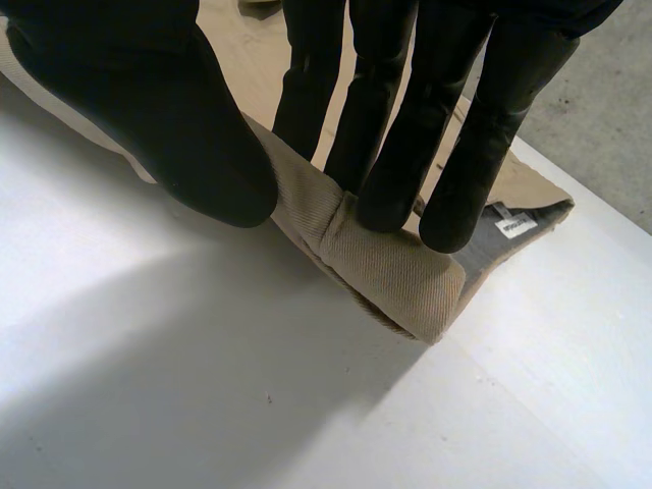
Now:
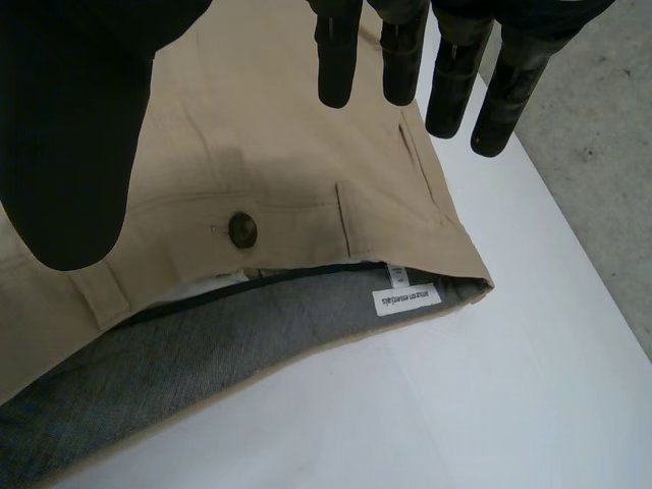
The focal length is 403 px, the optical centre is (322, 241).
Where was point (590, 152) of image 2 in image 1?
[566, 101]
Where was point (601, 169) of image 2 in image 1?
[584, 113]
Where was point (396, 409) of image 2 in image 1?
[540, 454]
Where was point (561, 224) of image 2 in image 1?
[569, 180]
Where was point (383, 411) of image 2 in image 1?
[527, 465]
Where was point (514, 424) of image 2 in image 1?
out of view
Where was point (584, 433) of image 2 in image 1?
out of view
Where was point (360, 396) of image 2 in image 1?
[492, 457]
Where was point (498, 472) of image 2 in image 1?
out of view
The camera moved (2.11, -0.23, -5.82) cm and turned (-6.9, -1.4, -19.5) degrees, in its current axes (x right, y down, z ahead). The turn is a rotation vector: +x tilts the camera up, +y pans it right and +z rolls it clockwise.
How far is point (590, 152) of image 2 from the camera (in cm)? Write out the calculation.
Match in image 1: (566, 101)
Lens distortion: small
With the camera's turn undone = (566, 101) rotated by (6.9, 1.4, 19.5) degrees = (632, 141)
Disparity in x = 632 - 590 = 42 px
Pixels from centre = 632 - 322 = 310 px
Depth = (focal length * move right - pixels from centre * move ahead) / disparity = (403 * 2.11 - 310 * (-5.82)) / 42 = (850.33 - (-1804.2)) / 42 = 2654.53 / 42 = 63.2 cm
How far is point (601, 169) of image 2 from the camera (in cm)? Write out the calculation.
Match in image 1: (584, 113)
Lens distortion: small
With the camera's turn undone = (584, 113) rotated by (6.9, 1.4, 19.5) degrees = (645, 159)
Disparity in x = 645 - 601 = 44 px
Pixels from centre = 645 - 322 = 323 px
Depth = (focal length * move right - pixels from centre * move ahead) / disparity = (403 * 2.11 - 323 * (-5.82)) / 44 = (850.33 - (-1879.86)) / 44 = 2730.19 / 44 = 62.0 cm
